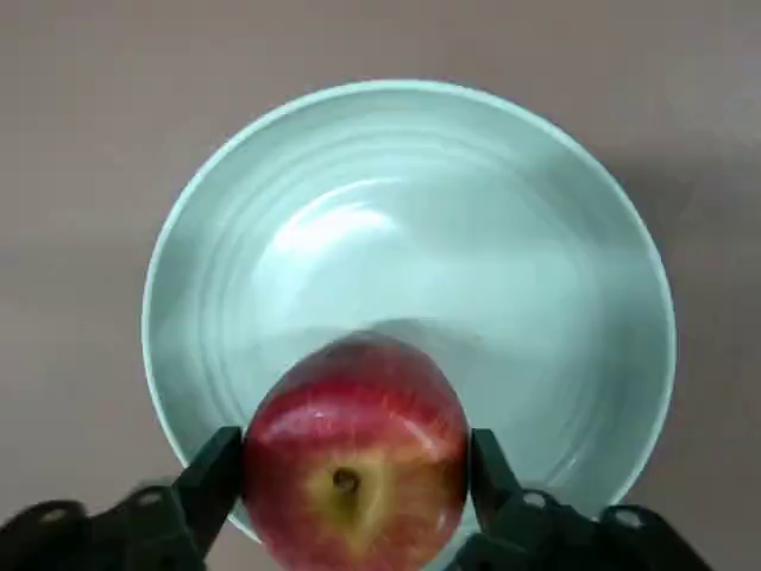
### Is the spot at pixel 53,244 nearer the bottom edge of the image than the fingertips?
no

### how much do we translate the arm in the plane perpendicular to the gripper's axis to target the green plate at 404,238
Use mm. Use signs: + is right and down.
(17, -68)

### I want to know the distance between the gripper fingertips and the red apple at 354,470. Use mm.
32

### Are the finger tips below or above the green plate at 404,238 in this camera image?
below

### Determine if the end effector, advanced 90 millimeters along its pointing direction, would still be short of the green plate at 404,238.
no

